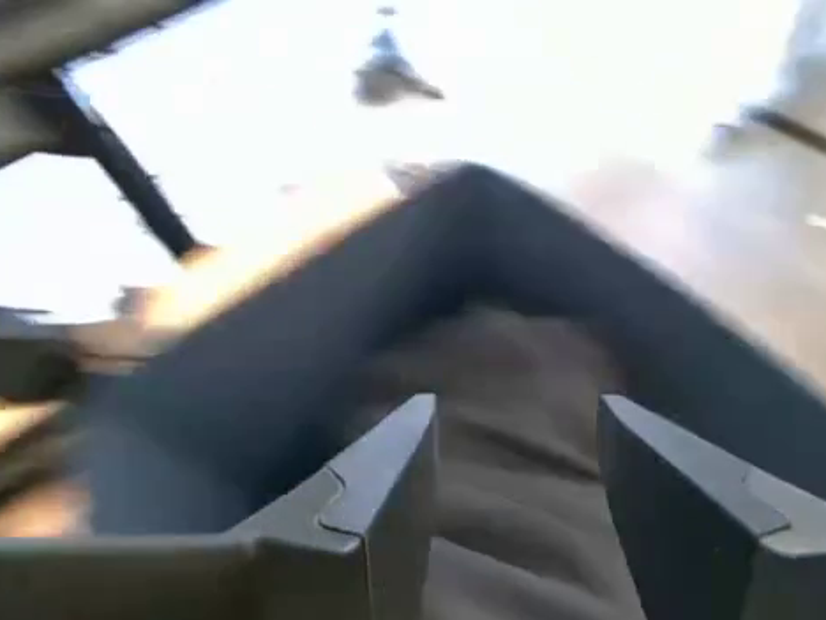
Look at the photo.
How far does the arm still need to advance before the fingertips are even with the bin at (740,398)? I need it in centimeters. -> For the fingertips to be even with the bin at (740,398), the arm must advance 14.1 cm.
Give the horizontal offset in the image from the fingertips to the bin at (740,398). I need it in centimeters. -> Centering the tool tip on the bin at (740,398) calls for a sideways translation of 11.8 cm right.
